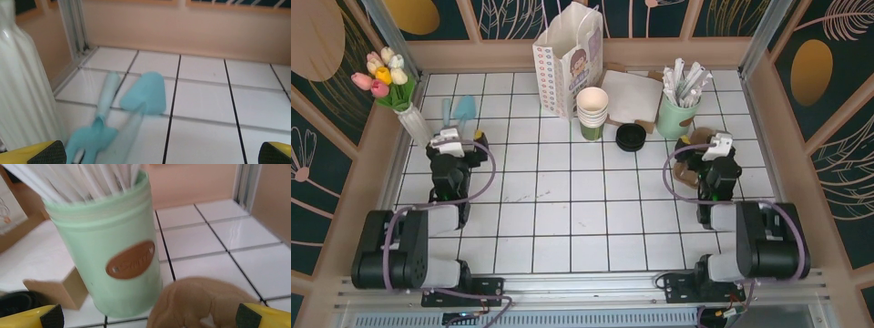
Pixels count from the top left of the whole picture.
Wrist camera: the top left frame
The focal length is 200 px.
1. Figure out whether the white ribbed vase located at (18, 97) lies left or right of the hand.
left
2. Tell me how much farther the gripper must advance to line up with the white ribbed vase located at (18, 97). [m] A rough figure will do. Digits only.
0.08
